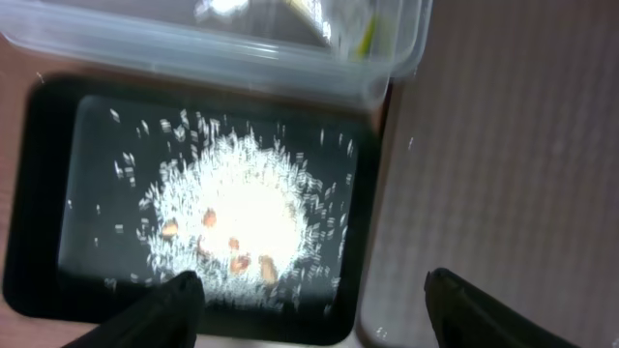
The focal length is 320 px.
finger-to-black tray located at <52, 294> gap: 28 cm
